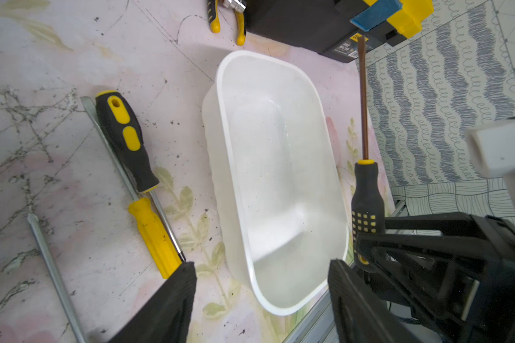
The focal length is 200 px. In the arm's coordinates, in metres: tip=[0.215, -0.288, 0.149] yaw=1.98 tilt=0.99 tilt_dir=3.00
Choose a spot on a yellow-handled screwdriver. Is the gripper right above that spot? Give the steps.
Yellow-handled screwdriver: pixel (154, 235)
Where the gripper would land: (176, 252)
Offset right in the image ~ -0.024 m
Offset up in the image ~ 0.015 m
Image right, in the arm's axes = (cos(yaw), sin(yaw)) = (cos(1.98), sin(1.98)) = (-0.398, 0.917)
Image up, in the arm's axes = (-sin(yaw), cos(yaw)) = (-0.917, -0.398)
Move = offset right * image right + offset up * image up = -0.024 * (-0.398, 0.917) + 0.015 * (-0.917, -0.398) = (-0.004, -0.028) m
Target = tip + move = (0.215, -0.288) + (-0.004, -0.028) = (0.211, -0.316) m
Length of the move = sqrt((-0.004)**2 + (-0.028)**2) = 0.028 m
Lined up (within 0.02 m)? 0.028 >= 0.02, so no
